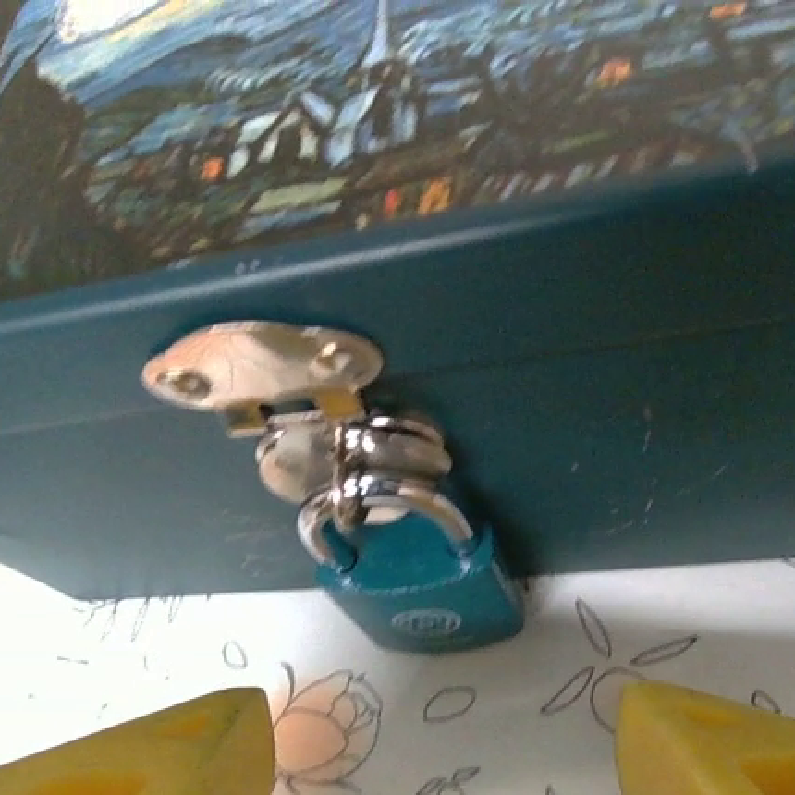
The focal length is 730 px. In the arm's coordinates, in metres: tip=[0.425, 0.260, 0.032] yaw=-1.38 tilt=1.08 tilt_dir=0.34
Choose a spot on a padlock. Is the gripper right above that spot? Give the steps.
Padlock: pixel (420, 598)
Going straight down, the gripper lands at: (471, 742)
Error right in the image ≈ 0.000 m
Error up in the image ≈ 0.014 m
Image right, in the arm's axes = (cos(yaw), sin(yaw)) = (cos(-1.38), sin(-1.38)) = (0.190, -0.982)
Image up, in the arm's axes = (-sin(yaw), cos(yaw)) = (0.982, 0.190)
Move = error right * image right + error up * image up = 0.000 * (0.190, -0.982) + 0.014 * (0.982, 0.190) = (0.014, 0.003) m
New position = tip + move = (0.425, 0.260) + (0.014, 0.003) = (0.439, 0.263) m
Length of the move = sqrt(0.014^2 + 0.003^2) = 0.014 m
Lined up (within 0.02 m)? 0.014 < 0.02, so yes
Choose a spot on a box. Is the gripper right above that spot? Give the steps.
Box: pixel (672, 317)
Going straight down, the gripper lands at: (471, 742)
Error right in the image ≈ 0.034 m
Error up in the image ≈ 0.021 m
Image right, in the arm's axes = (cos(yaw), sin(yaw)) = (cos(-1.38), sin(-1.38)) = (0.190, -0.982)
Image up, in the arm's axes = (-sin(yaw), cos(yaw)) = (0.982, 0.190)
Move = error right * image right + error up * image up = 0.034 * (0.190, -0.982) + 0.021 * (0.982, 0.190) = (0.027, -0.029) m
New position = tip + move = (0.425, 0.260) + (0.027, -0.029) = (0.452, 0.231) m
Length of the move = sqrt(0.027^2 + (-0.029)^2) = 0.040 m
Lined up (within 0.02 m)? 0.040 >= 0.02, so no
